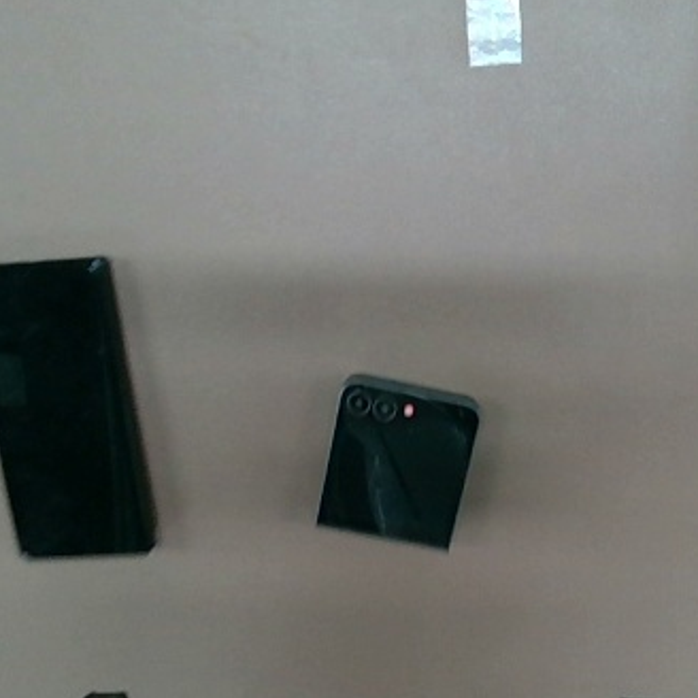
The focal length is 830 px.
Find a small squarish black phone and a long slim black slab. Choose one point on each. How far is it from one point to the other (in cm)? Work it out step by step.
Small squarish black phone: at (396, 462), depth ≈ 42.2 cm
Long slim black slab: at (56, 407), depth ≈ 41.2 cm
Gap across the image ≈ 17.3 cm
Depth gap = 42.2 - 41.2 = 1.0 cm
Straight-line distance = √(gap across the image² + depth gap²) = √(17.3² + 1.0²) = 17.3 cm
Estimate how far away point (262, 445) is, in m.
0.432
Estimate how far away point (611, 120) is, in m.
0.383
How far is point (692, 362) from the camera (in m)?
0.419
